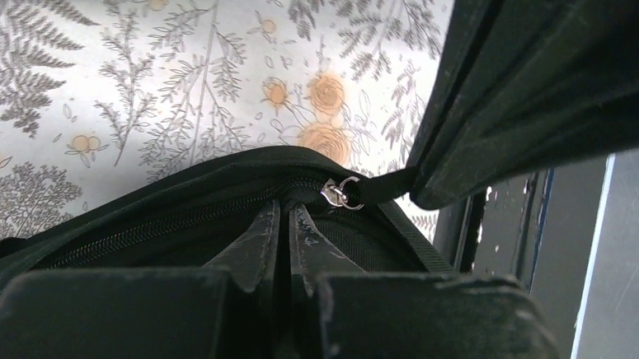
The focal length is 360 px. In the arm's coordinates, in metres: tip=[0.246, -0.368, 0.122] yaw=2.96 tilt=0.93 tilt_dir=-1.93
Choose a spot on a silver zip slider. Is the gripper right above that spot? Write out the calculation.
Silver zip slider: pixel (339, 194)
Spot straight below the gripper: (254, 196)
Gap right in the picture ≈ 0.018 m
Gap up in the picture ≈ 0.007 m
Picture right, in the arm's axes = (cos(yaw), sin(yaw)) = (cos(2.96), sin(2.96)) = (-0.984, 0.181)
Picture up, in the arm's axes = (-sin(yaw), cos(yaw)) = (-0.181, -0.984)
Move = gap right × picture right + gap up × picture up = 0.018 × (-0.984, 0.181) + 0.007 × (-0.181, -0.984) = (-0.019, -0.004) m
Target = tip + move = (0.246, -0.368) + (-0.019, -0.004) = (0.227, -0.372) m
Length of the move = √((-0.019)² + (-0.004)²) = 0.019 m
Lined up (within 0.02 m)? 0.019 < 0.02, so yes
